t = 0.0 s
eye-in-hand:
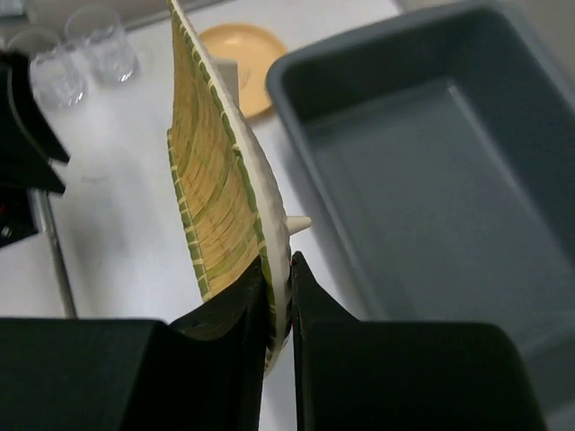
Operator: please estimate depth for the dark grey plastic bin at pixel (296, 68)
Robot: About 18.6 inches.
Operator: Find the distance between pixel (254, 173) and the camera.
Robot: It's roughly 5.1 inches from the lens.
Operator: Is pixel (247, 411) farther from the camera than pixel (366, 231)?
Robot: No.
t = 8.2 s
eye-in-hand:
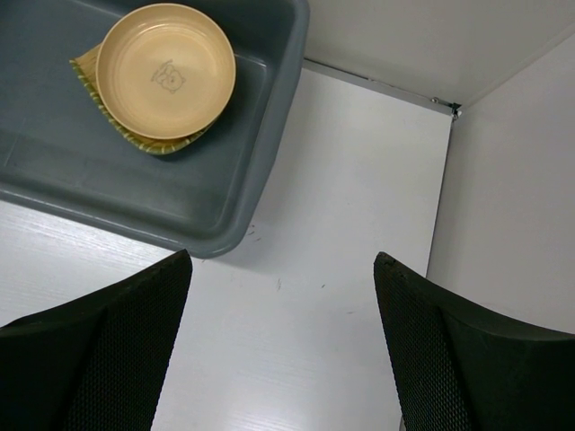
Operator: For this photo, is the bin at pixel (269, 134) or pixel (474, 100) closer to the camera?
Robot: The bin at pixel (269, 134) sits closer.
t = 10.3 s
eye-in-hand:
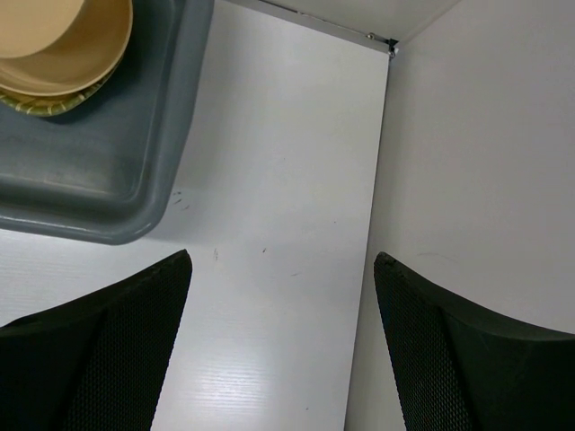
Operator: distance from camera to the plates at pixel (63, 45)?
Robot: The depth is 14.1 inches.
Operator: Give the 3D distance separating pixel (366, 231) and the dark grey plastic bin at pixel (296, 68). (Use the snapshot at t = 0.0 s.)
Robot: 10.0 inches
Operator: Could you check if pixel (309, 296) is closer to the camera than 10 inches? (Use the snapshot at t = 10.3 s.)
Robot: No.
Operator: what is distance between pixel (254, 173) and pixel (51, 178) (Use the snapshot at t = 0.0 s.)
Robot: Straight line: 12.2 inches.
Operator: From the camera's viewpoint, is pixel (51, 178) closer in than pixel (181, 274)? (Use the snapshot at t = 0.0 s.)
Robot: Yes.
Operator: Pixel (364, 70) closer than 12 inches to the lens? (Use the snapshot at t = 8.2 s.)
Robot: No.
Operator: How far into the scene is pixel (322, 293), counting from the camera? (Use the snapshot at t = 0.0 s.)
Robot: It's 3.8 inches away.
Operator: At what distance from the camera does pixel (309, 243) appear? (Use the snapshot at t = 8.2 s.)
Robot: Roughly 21.8 inches from the viewpoint.
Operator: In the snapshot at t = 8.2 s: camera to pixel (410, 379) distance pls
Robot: I'd say 3.9 inches.
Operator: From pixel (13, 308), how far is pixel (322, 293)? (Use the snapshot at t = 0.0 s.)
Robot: Looks like 22.8 inches.
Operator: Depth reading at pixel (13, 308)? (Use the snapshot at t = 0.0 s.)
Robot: Pixel (13, 308) sits about 19.4 inches away.
